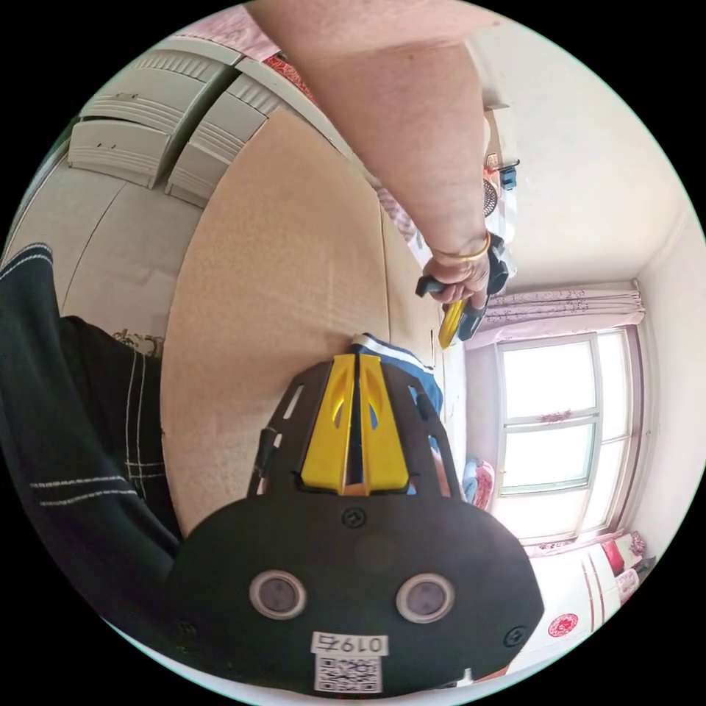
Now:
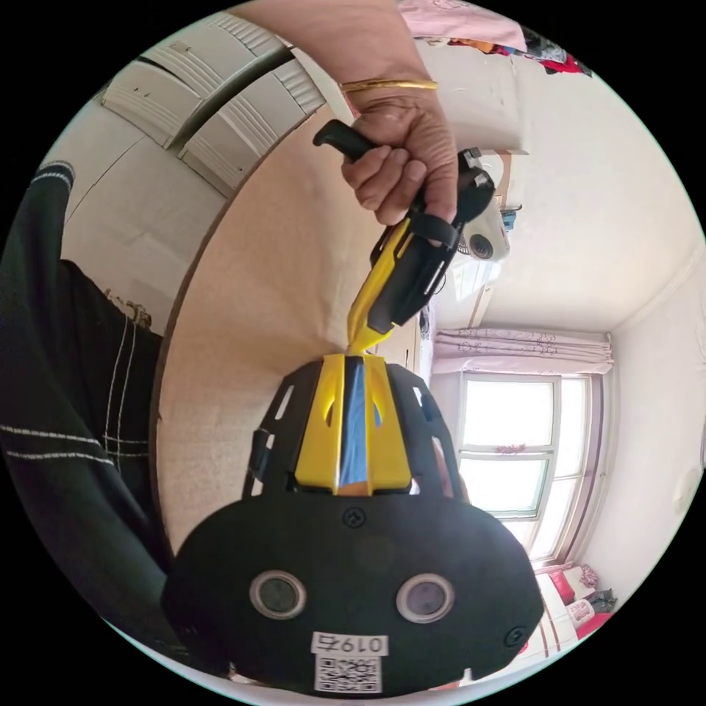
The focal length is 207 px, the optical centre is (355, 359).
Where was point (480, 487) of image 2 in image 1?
[528, 461]
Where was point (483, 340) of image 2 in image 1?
[512, 306]
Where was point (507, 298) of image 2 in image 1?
[527, 259]
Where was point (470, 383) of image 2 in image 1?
[506, 354]
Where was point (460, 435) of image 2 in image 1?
[503, 409]
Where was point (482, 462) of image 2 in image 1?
[529, 434]
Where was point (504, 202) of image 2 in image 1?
[500, 160]
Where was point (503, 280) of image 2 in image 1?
[519, 240]
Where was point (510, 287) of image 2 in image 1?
[528, 246]
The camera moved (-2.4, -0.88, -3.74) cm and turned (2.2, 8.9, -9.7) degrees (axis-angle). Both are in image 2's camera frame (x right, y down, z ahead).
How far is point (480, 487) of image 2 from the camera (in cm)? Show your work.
Same point in image 1: (528, 461)
Lens distortion: too large to triangulate
Depth by eye ≈ 392.2 cm
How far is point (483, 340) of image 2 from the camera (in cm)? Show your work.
Same point in image 1: (512, 306)
Lens distortion: too large to triangulate
Depth by eye ≈ 421.6 cm
